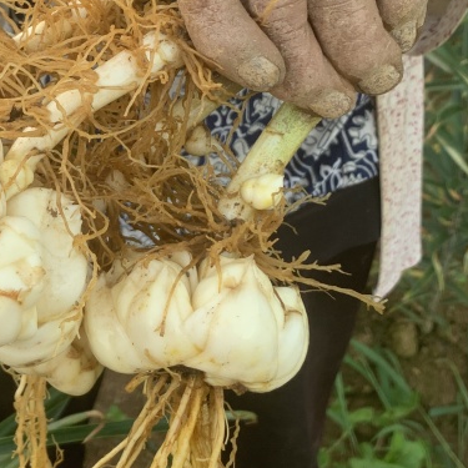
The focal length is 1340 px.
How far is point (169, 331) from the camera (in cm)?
51.4
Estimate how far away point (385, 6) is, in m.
0.512
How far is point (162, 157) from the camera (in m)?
0.569
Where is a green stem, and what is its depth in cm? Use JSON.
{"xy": [268, 155], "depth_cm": 54.4}
